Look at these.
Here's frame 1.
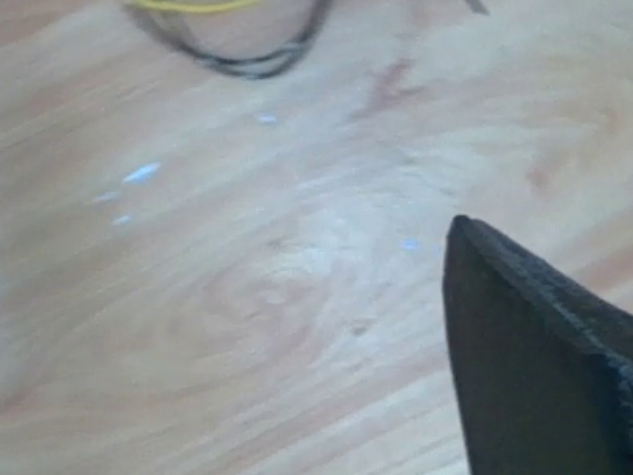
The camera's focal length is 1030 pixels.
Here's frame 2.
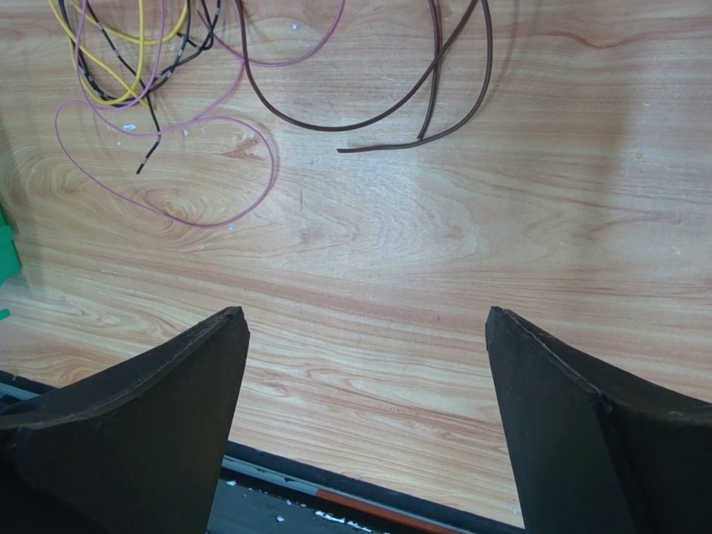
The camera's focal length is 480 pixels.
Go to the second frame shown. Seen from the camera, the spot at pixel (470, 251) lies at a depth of 8 inches.
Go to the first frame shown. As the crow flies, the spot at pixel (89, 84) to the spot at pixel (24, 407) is 3 inches.
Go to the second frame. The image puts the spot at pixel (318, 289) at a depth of 10 inches.
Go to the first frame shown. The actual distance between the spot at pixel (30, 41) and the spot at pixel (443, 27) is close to 5 inches.
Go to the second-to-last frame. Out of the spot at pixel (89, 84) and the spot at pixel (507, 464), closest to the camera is the spot at pixel (507, 464).
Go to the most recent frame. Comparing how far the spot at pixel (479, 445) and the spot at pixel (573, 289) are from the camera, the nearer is the spot at pixel (573, 289).
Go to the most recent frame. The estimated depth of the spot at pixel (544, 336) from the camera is 4 inches.
